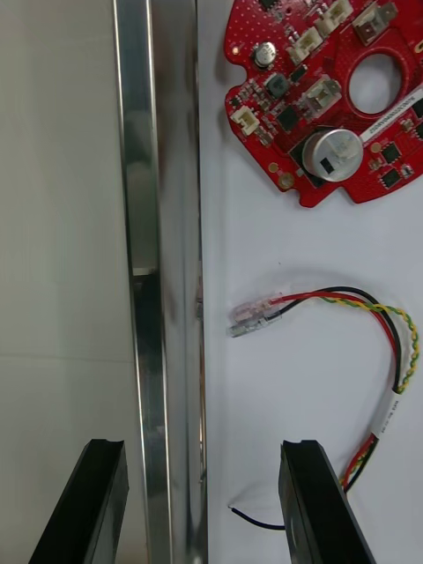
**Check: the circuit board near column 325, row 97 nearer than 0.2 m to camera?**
yes

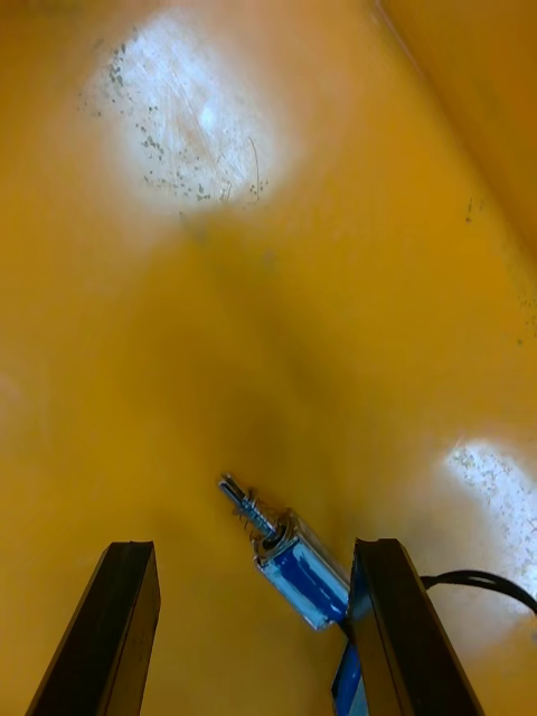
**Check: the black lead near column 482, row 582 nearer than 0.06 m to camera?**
no

